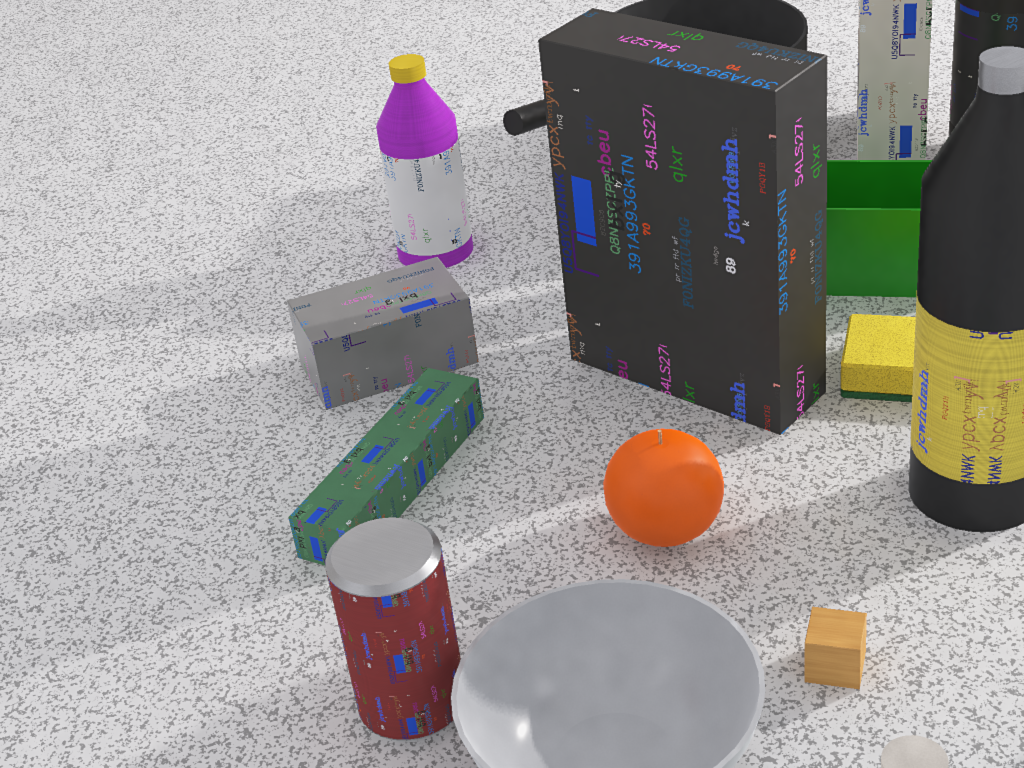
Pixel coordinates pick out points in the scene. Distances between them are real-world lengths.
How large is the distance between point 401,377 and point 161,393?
19.8 centimetres

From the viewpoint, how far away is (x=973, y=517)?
40.49 inches

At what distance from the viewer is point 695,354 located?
1.156m

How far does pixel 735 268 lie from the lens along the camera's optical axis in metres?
1.088

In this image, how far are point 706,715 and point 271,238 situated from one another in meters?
0.731

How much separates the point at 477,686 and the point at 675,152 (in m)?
0.390

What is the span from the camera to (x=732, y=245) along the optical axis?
1.079m

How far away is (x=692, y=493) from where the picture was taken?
101.3 cm

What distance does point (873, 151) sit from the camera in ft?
4.515

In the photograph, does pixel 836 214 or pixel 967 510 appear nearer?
pixel 967 510

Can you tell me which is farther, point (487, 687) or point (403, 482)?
point (403, 482)

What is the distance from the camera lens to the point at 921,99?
4.401 feet

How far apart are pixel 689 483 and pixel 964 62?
0.573 meters

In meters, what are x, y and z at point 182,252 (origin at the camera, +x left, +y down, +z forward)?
(0.304, -0.121, 1.468)

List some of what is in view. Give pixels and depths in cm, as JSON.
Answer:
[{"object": "bottle", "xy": [423, 169], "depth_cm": 133.6}, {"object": "box", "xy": [383, 331], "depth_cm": 121.4}]

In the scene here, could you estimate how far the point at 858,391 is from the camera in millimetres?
1165

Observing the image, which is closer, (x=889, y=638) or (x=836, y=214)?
(x=889, y=638)

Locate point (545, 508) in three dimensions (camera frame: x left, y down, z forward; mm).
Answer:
(-23, 86, 1102)
